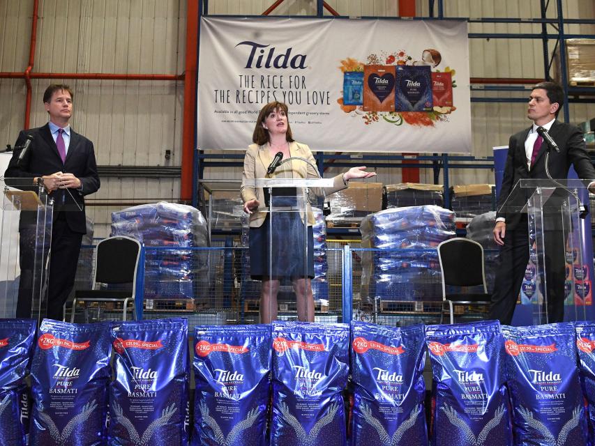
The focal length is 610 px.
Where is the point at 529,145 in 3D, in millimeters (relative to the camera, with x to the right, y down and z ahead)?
(1239, -416, 3248)

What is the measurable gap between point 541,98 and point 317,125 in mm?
3713

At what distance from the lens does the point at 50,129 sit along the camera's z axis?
11.0 feet

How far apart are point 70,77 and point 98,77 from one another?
41 cm

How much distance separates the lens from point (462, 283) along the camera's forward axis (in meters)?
4.72

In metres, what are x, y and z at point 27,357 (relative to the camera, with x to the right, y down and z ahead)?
(-1.05, 0.52, 2.37)

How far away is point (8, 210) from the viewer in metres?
2.73

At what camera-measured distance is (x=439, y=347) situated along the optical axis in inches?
92.2

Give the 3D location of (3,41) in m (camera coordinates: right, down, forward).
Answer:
(-4.33, -2.68, 9.00)

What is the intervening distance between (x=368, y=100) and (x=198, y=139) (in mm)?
1942

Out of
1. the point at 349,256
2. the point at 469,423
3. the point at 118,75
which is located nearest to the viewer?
the point at 469,423

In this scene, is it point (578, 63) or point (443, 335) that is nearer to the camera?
point (443, 335)

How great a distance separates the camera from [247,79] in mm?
6769

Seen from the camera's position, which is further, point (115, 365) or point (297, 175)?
point (297, 175)

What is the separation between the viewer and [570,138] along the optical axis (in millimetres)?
3140

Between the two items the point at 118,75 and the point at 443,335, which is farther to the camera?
the point at 118,75

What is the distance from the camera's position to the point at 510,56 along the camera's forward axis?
9058 millimetres

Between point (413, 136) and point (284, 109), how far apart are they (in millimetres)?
3816

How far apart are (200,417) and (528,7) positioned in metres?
8.76

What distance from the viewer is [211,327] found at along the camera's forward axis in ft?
7.82

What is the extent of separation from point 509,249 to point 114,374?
2.07 metres

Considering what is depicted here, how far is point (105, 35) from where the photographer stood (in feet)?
29.6

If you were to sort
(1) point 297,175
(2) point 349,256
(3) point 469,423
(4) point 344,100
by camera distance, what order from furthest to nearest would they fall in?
(4) point 344,100 → (2) point 349,256 → (1) point 297,175 → (3) point 469,423
